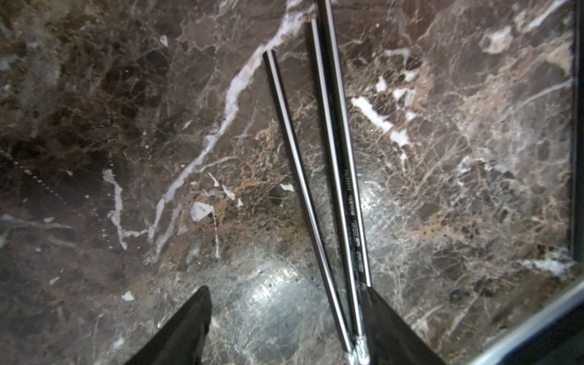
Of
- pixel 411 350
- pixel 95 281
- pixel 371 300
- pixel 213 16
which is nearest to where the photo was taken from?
pixel 411 350

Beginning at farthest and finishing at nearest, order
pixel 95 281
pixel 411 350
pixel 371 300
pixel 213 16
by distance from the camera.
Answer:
pixel 95 281 > pixel 213 16 > pixel 371 300 > pixel 411 350

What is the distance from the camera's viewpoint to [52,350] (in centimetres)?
13.6

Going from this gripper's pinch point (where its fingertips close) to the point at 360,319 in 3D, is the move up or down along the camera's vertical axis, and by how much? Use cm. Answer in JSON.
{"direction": "down", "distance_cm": 2.8}

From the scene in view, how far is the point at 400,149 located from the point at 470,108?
4.2 cm

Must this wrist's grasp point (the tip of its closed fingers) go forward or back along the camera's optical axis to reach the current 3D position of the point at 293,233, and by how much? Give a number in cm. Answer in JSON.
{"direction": "forward", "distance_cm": 2.8}

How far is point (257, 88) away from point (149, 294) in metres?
0.135

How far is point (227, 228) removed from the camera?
0.403 feet

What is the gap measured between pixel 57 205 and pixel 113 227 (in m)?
0.035

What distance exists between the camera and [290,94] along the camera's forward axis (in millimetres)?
113

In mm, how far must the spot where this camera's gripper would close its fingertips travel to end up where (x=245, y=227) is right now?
44

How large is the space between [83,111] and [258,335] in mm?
162

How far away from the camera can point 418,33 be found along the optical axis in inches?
4.27

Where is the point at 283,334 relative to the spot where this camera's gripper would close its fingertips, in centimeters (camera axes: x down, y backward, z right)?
(4.1, -3.6, -0.1)

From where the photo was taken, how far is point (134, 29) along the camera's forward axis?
109mm

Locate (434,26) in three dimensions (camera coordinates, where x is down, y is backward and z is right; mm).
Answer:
(-77, -108, 79)

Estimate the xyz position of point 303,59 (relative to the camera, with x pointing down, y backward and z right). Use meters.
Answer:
(-0.062, -0.110, 0.010)

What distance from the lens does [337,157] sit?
4.55 inches

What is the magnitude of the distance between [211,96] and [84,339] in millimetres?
169

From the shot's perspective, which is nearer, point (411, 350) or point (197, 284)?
point (411, 350)

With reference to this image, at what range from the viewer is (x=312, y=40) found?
10.9cm

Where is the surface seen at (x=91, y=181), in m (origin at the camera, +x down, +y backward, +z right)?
(-0.001, -0.120, -0.114)

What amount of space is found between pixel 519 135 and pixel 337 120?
103 mm

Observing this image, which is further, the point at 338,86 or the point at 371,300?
the point at 338,86

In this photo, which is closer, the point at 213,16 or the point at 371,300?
the point at 371,300

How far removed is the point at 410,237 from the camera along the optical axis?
4.84 inches

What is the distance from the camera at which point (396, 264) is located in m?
0.125
